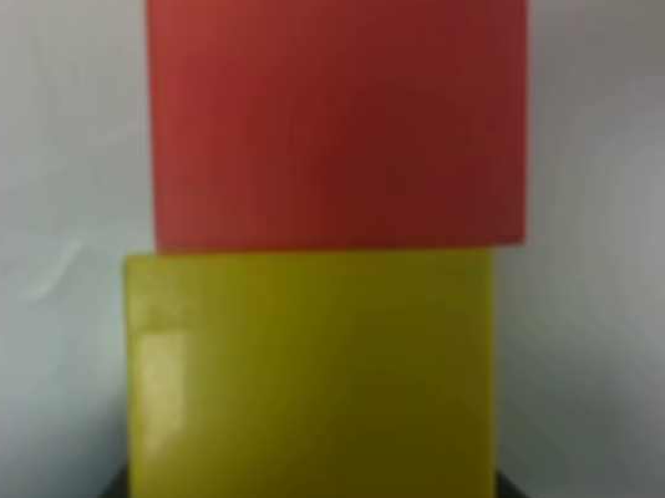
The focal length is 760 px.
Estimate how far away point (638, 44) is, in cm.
11.0
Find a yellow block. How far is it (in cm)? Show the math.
Position in the image: (311, 389)
Opposite edges: (131, 424), (492, 421)
Apparent size = √((492 − 131)² + (424 − 421)²) = 361 px
Actual size ≈ 4.3 cm
Distance = focal length × actual size ÷ apparent size = 760 × 4.3 ÷ 361 = 9.1 cm
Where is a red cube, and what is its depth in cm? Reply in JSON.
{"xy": [323, 121], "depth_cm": 8.9}
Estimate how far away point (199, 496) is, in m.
0.091
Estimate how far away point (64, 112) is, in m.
0.111
